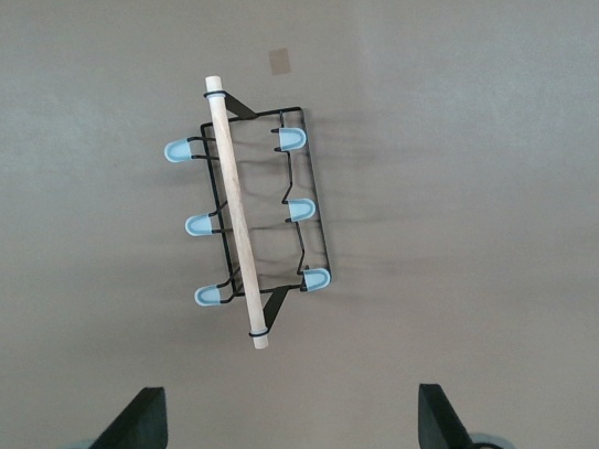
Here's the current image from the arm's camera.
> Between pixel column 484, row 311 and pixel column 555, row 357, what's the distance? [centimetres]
About 11.8 cm apart.
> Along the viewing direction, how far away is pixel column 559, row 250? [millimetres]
That's 534 mm.
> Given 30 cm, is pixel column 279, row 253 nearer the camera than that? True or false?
False
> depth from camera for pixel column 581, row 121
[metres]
0.510 m from the camera.
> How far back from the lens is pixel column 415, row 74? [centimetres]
Somewhere near 52.2 cm.
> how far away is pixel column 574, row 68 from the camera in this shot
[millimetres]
Approximately 503 mm.
